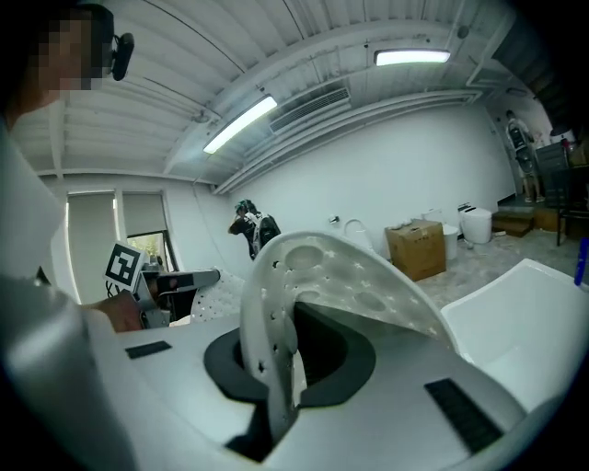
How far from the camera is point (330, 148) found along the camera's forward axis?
2.34 meters

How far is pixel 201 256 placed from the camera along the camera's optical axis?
2.39 m

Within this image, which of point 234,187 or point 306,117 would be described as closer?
point 306,117

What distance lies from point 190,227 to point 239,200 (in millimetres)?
1346

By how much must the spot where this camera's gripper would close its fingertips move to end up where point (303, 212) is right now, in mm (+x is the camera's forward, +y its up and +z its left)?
(2614, 492, -219)

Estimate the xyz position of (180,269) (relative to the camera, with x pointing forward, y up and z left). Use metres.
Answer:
(2.061, -0.643, 2.000)

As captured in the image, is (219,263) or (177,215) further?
(219,263)

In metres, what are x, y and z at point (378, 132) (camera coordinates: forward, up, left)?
(1.975, 1.861, -1.581)

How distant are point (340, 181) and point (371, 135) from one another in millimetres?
1084

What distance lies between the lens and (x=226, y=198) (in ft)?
10.98

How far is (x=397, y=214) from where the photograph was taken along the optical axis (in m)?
2.10

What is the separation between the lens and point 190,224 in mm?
2369

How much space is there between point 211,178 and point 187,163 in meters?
0.71

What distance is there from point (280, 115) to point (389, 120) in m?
2.03

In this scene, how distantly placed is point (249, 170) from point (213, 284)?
9.522ft

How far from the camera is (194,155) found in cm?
199.7

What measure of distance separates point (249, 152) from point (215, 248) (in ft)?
6.93

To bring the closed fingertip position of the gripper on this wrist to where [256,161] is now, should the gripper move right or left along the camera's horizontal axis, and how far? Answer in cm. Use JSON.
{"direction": "left", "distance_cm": 69.2}

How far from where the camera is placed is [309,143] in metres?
2.39

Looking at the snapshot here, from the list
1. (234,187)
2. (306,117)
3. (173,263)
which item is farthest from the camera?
(234,187)

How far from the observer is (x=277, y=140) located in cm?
217.4

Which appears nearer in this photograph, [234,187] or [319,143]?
[319,143]

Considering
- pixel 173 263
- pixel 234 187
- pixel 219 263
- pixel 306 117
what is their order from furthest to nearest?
pixel 234 187
pixel 219 263
pixel 173 263
pixel 306 117

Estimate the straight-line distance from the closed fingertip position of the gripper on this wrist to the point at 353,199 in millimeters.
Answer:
2586

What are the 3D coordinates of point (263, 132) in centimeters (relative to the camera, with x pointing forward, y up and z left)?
(220.4, 186.6, 53.0)

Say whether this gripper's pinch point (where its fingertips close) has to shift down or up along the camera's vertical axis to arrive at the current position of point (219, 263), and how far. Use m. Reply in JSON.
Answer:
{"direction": "down", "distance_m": 0.564}

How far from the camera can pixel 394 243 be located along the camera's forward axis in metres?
1.87
